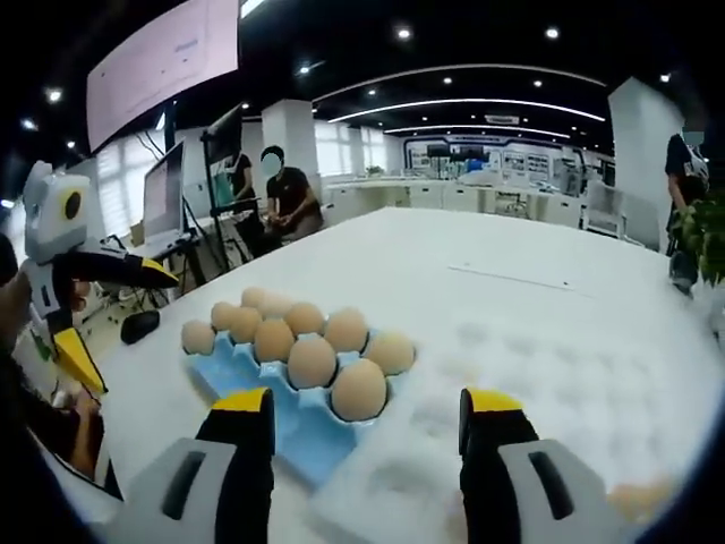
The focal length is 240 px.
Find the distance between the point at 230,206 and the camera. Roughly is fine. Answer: 58 in
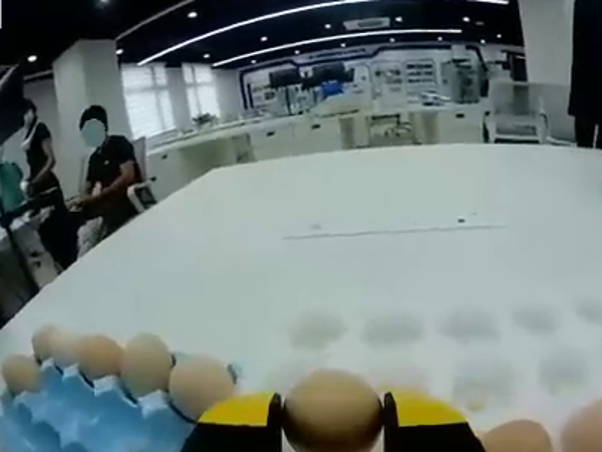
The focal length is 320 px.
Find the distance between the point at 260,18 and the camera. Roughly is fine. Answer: 174 in
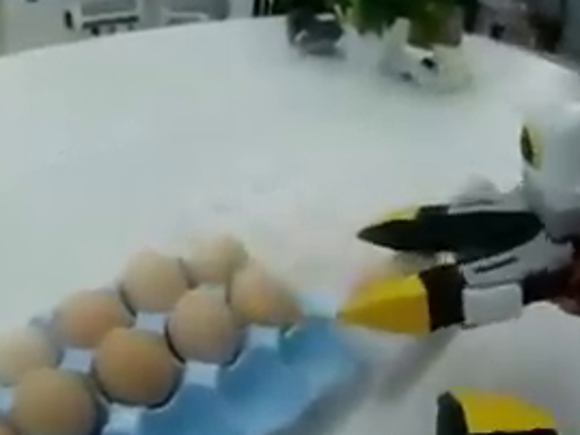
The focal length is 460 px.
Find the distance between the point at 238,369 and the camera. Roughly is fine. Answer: 10 in
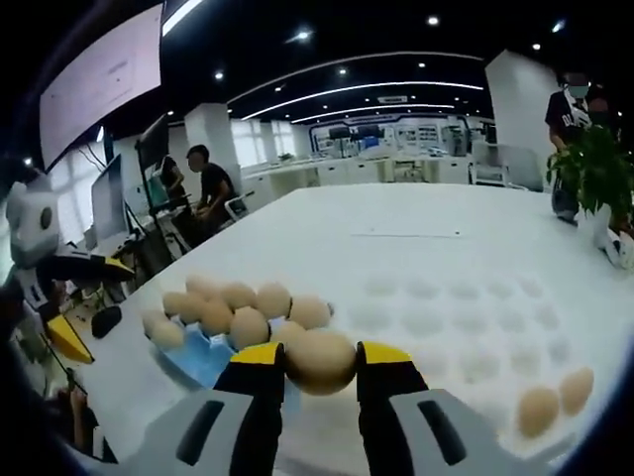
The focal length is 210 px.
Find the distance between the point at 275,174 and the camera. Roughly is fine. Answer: 123 in
